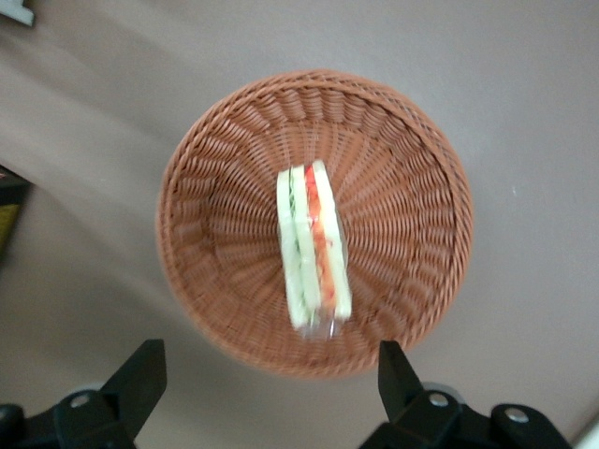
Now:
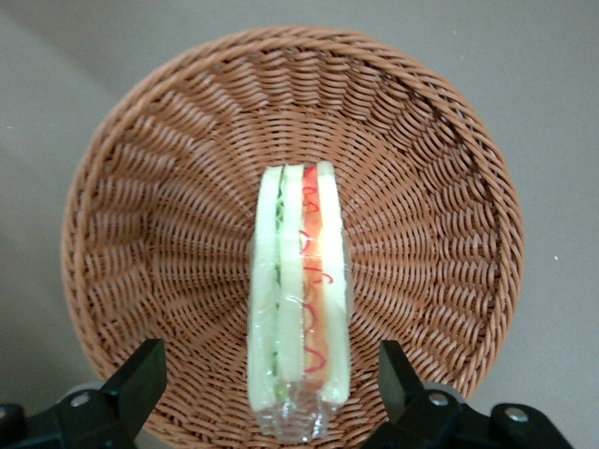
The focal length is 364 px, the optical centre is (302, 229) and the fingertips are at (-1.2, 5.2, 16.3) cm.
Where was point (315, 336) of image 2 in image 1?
[325, 280]
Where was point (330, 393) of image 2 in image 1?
[339, 311]
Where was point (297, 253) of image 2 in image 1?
[307, 230]
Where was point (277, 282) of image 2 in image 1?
[297, 251]
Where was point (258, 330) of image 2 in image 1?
[290, 282]
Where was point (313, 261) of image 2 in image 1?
[318, 234]
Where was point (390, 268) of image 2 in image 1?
[381, 225]
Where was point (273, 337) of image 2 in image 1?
[300, 284]
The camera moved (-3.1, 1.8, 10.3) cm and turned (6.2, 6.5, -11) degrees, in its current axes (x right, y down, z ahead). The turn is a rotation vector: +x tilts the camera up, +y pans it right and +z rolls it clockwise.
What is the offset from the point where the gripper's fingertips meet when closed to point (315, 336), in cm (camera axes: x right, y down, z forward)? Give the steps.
Same point in image 1: (325, 280)
Lens distortion: small
Without the rotation = (325, 280) rotated by (-6.2, -6.5, 11) degrees = (270, 320)
Shift in x = 270 - 315 = -45 px
Pixels from centre = 270 - 302 = -32 px
Depth = (focal length * move right - pixels from centre * move ahead) / shift = (364 * (-3.1) - (-32) * 10.3) / (-45) = (-1128.4 - (-329.6)) / (-45) = -798.8 / (-45) = 17.8 cm
Right of the camera = (x - centre x) * depth / focal length = (315 - 302) * 17.8 / 364 = 0.6 cm
Down from the camera = (y - centre y) * depth / focal length = (336 - 229) * 17.8 / 364 = 5.2 cm
From the fingertips = (right, down, depth) - fingertips = (0.6, 5.2, 17.8) - (-1.2, 5.2, 16.3) = (1.8, 0.0, 1.5) cm
Would closing now pinch that exact spot? maybe
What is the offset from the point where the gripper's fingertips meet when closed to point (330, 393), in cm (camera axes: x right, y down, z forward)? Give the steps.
Same point in image 1: (339, 311)
Lens distortion: small
Without the rotation = (339, 311) rotated by (-6.2, -6.5, 11) degrees = (278, 355)
Shift in x = 278 - 330 = -52 px
Pixels from centre = 278 - 302 = -24 px
Depth = (focal length * move right - pixels from centre * move ahead) / shift = (364 * (-3.1) - (-24) * 10.3) / (-52) = (-1128.4 - (-247.2)) / (-52) = -881.2 / (-52) = 16.9 cm
Right of the camera = (x - centre x) * depth / focal length = (330 - 302) * 16.9 / 364 = 1.3 cm
Down from the camera = (y - centre y) * depth / focal length = (393 - 229) * 16.9 / 364 = 7.6 cm
From the fingertips = (right, down, depth) - fingertips = (1.3, 7.6, 16.9) - (-1.2, 5.2, 16.3) = (2.5, 2.4, 0.6) cm
Would closing now pinch that exact spot? no
